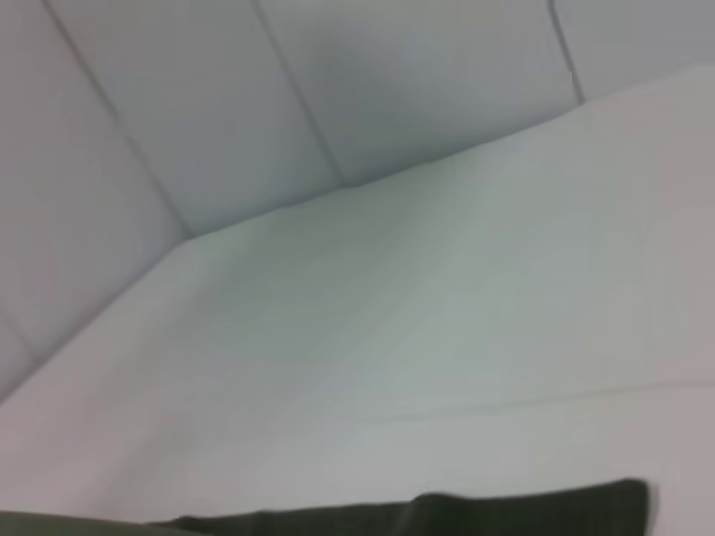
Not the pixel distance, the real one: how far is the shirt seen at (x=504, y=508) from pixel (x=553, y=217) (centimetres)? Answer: 36.6 cm
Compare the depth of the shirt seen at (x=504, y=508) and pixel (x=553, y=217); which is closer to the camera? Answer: the shirt seen at (x=504, y=508)
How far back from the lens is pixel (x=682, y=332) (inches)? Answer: 17.5 in
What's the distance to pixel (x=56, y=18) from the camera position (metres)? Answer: 1.103 m
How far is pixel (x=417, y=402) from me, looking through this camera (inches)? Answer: 19.9 in
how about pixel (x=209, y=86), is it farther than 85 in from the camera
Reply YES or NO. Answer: NO
